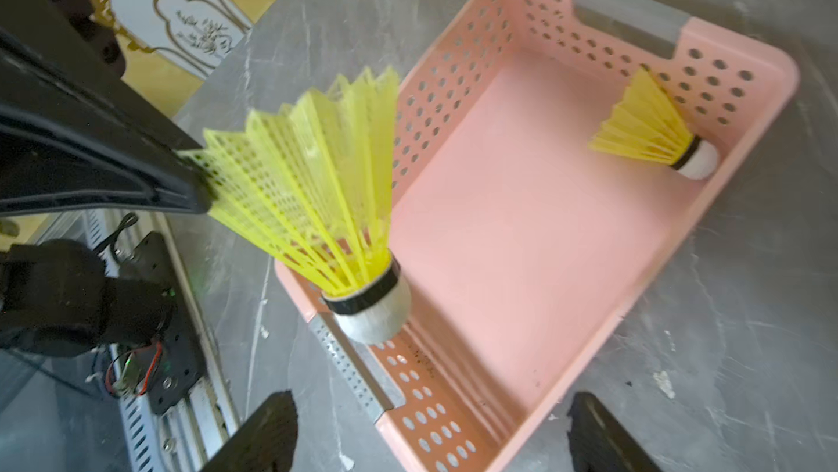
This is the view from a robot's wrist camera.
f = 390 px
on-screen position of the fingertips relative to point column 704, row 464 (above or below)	above
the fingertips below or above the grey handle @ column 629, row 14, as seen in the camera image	below
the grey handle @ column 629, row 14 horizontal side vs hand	right
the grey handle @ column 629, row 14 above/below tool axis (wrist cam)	68 mm up
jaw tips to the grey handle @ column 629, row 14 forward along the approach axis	224 mm
